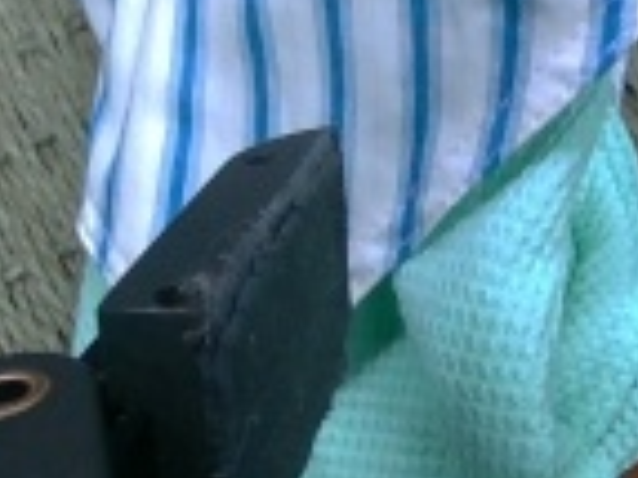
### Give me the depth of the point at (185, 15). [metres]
Looks like 0.159 m.

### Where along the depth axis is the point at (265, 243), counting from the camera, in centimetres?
Close to 8.2 cm.

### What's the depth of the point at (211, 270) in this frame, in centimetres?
7.6 cm.

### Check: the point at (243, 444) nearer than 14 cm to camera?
Yes

